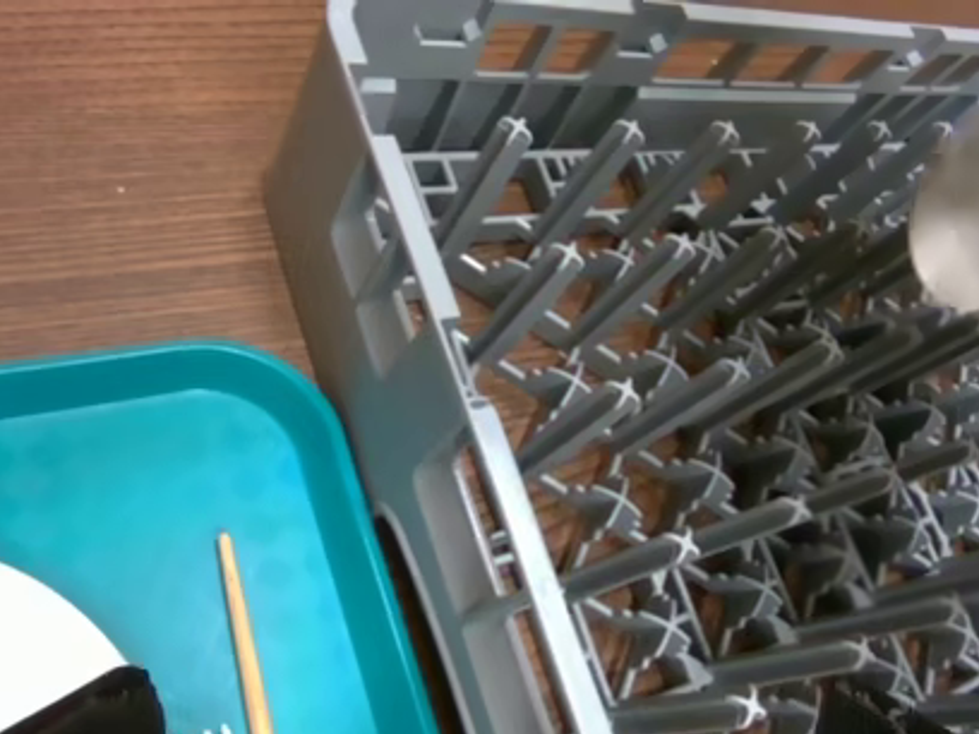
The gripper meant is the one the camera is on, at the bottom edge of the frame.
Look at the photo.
Q1. How far is the teal tray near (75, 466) from the end of the gripper fingers?
A: 37.2 cm
B: 22.4 cm
A1. B

Q2. Distance from the jaw tips to the grey dish rack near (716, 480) along the approach axis?
A: 21.9 cm
B: 5.4 cm
C: 10.9 cm
A2. A

Q3. Identify whether the grey dish rack is left or right of the gripper in the image.
A: left
B: right
A3. B

